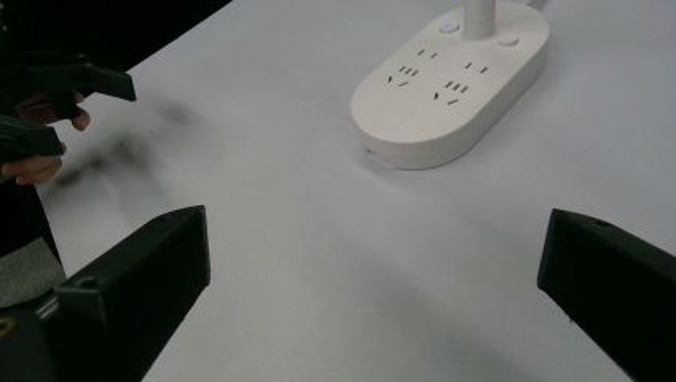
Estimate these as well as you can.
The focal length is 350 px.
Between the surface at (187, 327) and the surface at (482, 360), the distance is 182 millimeters.
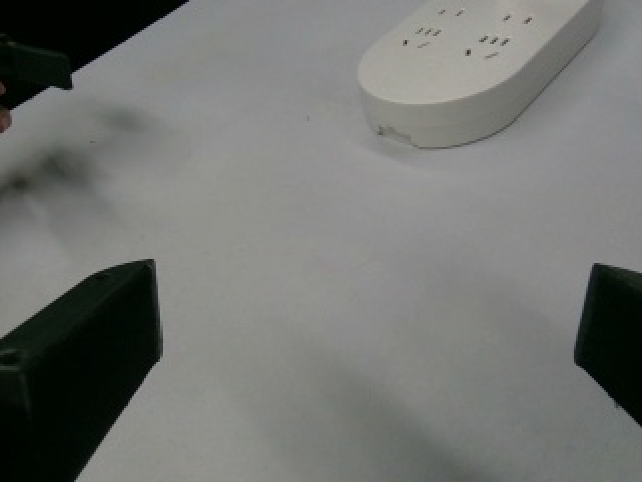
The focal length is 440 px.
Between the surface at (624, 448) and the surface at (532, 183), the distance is 117 millimeters.
